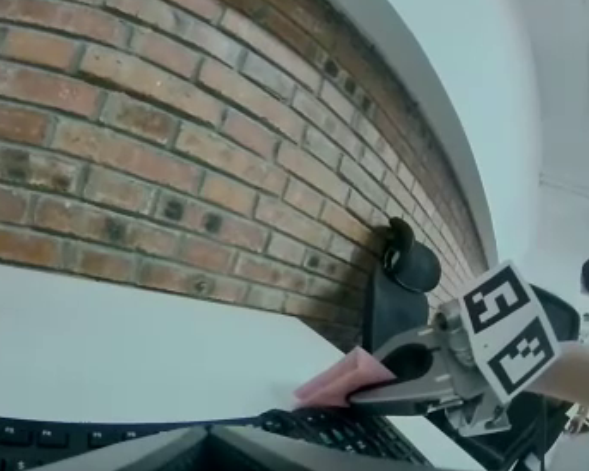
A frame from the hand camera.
**Question:** How much larger is the depth of the point at column 303, row 267 than that of the point at column 174, row 248?
a: 22.3 centimeters b: 46.3 centimeters
**Answer:** a

**Question:** Tell me: the point at column 136, row 339 or the point at column 196, row 95, which is nearer the camera?
a: the point at column 136, row 339 b: the point at column 196, row 95
**Answer:** a

**Question:** Between the point at column 174, row 248 and the point at column 397, row 226, what's the distance?
a: 59.1 centimeters b: 110.7 centimeters
**Answer:** a

**Question:** What distance separates the point at column 352, row 236 from the point at column 303, row 267?
a: 18.4 centimeters b: 28.9 centimeters
**Answer:** a

**Question:** Depth comparison between the point at column 100, row 313 and the point at column 352, row 236: which is farther?
a: the point at column 352, row 236 b: the point at column 100, row 313
**Answer:** a

